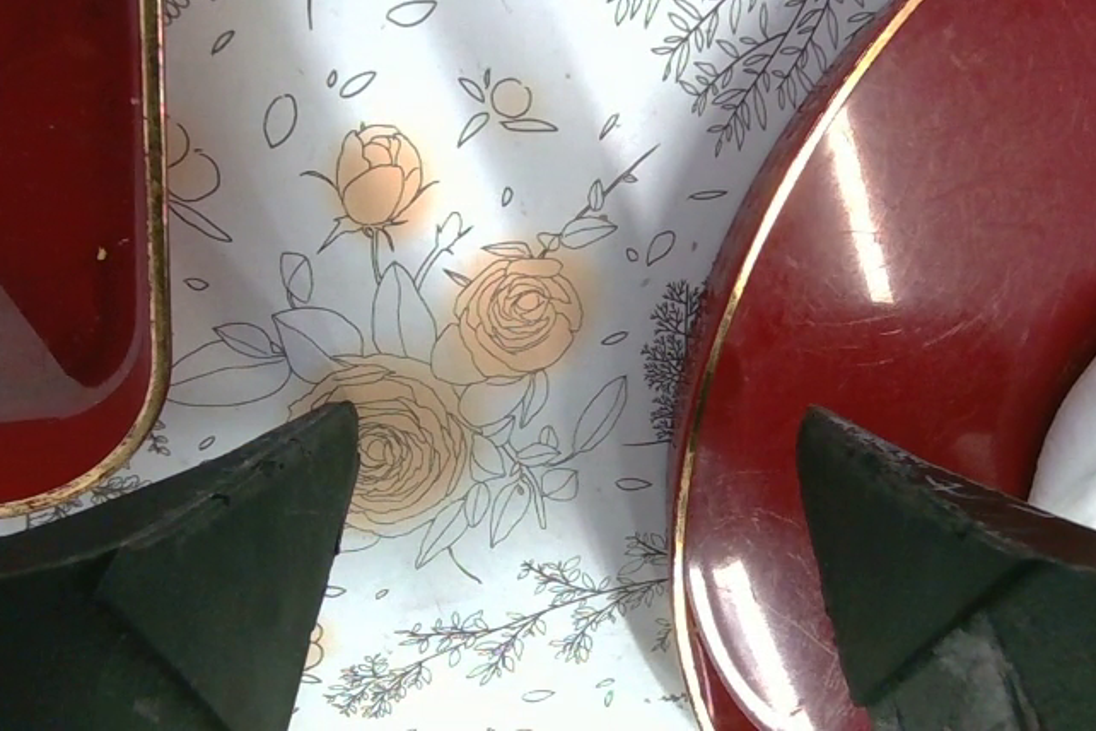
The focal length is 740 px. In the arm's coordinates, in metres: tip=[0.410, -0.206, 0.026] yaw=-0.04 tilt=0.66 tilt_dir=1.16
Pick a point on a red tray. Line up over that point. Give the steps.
Red tray: pixel (11, 316)
Where the gripper would land: (552, 395)
Gap right in the picture ≈ -0.099 m
Gap up in the picture ≈ 0.025 m
Picture right, in the arm's axes = (cos(yaw), sin(yaw)) = (cos(-0.04), sin(-0.04)) = (0.999, -0.040)
Picture up, in the arm's axes = (-sin(yaw), cos(yaw)) = (0.040, 0.999)
Move = gap right · picture right + gap up · picture up = -0.099 · (0.999, -0.040) + 0.025 · (0.040, 0.999) = (-0.098, 0.029) m
Target = tip + move = (0.410, -0.206) + (-0.098, 0.029) = (0.312, -0.177) m
Distance to move = √((-0.098)² + 0.029²) = 0.102 m
Lined up already (within 0.02 m)? 0.102 ≥ 0.02, so no
